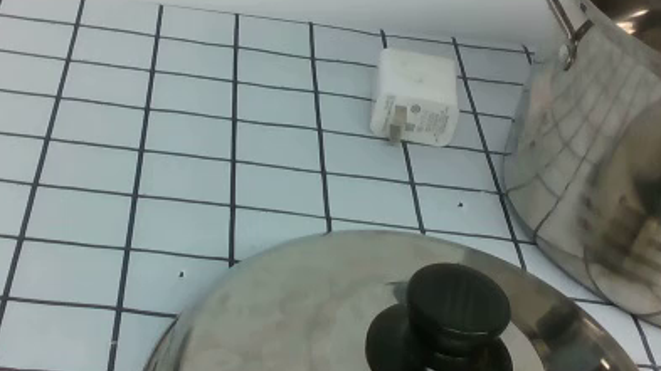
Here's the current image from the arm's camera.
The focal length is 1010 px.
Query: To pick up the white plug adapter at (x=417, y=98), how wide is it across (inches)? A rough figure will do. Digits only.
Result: 2
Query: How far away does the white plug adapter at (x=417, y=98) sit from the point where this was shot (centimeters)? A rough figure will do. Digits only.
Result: 58
